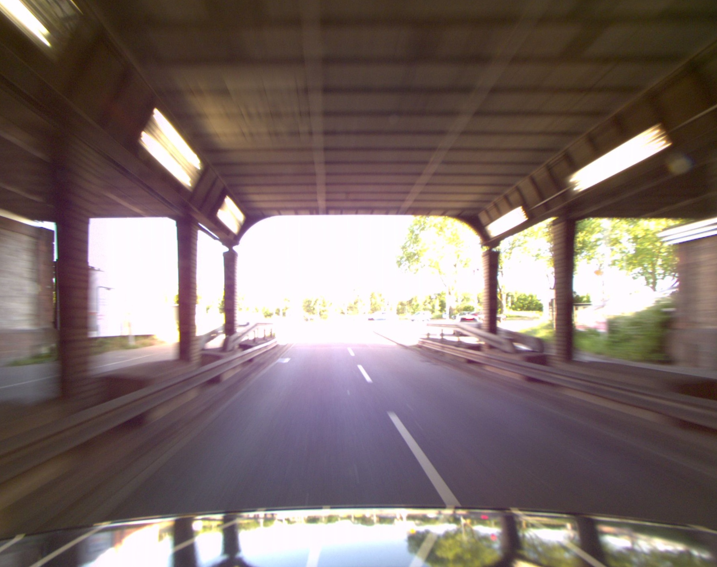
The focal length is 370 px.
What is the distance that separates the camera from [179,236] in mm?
7116

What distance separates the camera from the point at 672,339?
12.3m

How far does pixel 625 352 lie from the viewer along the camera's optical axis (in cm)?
1374

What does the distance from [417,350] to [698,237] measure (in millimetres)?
10329

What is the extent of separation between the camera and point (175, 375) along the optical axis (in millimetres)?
5732

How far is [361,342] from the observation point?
907 inches

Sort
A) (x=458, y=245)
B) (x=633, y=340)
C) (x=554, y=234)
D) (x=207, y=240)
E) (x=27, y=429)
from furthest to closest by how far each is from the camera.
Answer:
(x=458, y=245) > (x=633, y=340) > (x=207, y=240) > (x=554, y=234) > (x=27, y=429)

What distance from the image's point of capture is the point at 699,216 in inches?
423

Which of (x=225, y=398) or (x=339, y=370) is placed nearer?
(x=225, y=398)

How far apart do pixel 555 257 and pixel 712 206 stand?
16.8ft

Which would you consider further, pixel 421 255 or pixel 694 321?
pixel 421 255

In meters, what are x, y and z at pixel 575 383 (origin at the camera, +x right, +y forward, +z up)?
(3.75, 6.60, -1.77)

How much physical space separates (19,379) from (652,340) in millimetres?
18930

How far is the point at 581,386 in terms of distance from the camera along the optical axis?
6478 mm

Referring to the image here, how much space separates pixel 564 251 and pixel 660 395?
3.32m

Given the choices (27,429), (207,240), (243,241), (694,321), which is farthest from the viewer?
(694,321)

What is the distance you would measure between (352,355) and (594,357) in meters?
9.65

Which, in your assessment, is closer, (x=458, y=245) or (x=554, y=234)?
(x=554, y=234)

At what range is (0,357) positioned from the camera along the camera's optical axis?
8936 mm

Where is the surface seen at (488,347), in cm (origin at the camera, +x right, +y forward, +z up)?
(355, 1041, -181)

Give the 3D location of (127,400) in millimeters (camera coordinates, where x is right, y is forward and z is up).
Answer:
(-3063, 4439, -1540)

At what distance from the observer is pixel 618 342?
49.9 ft

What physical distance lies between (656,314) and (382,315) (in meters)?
59.1
